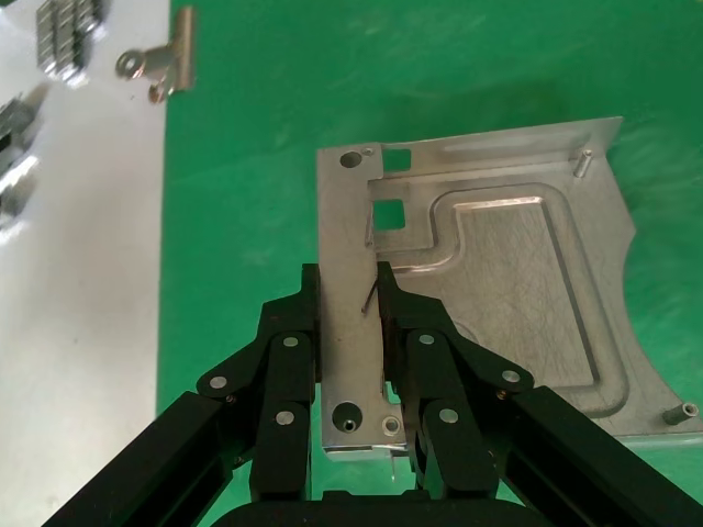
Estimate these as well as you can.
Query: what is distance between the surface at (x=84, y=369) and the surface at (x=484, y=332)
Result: 16.2 inches.
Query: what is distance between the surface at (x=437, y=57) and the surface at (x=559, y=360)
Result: 6.9 inches.
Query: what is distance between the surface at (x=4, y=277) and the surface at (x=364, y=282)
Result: 21.9 inches.
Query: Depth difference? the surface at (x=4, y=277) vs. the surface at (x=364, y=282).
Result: 14.6 inches.
